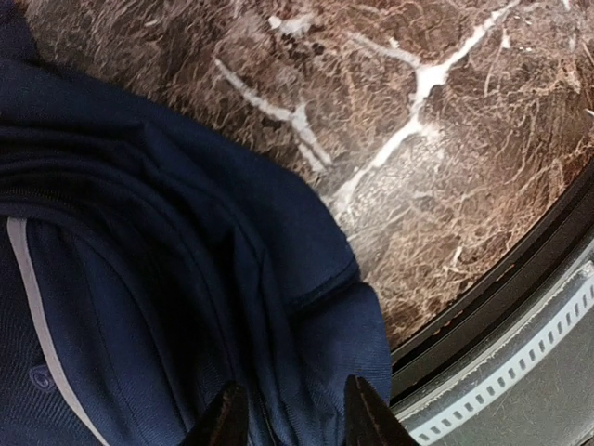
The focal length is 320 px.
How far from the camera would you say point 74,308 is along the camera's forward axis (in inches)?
4.04

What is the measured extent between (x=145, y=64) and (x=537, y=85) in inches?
8.22

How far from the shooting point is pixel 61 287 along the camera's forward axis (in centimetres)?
10.1

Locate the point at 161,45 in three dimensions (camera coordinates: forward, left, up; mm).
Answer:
(120, 57, 80)

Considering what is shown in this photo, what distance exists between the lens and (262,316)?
0.129 metres

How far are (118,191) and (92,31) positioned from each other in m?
0.084

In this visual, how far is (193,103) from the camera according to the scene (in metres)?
0.130

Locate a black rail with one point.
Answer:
(501, 307)

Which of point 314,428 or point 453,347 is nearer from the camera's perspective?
point 314,428

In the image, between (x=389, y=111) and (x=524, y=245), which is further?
(x=524, y=245)

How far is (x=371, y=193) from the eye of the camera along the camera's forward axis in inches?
5.75

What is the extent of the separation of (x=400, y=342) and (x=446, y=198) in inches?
3.47

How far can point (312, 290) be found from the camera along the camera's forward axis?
0.133m

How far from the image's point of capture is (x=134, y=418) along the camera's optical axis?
4.17 inches

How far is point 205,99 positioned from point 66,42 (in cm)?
8.5

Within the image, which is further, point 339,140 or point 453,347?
point 453,347

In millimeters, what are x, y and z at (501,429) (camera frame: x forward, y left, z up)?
(214, -205, -197)

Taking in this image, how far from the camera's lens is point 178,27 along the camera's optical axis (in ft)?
0.389
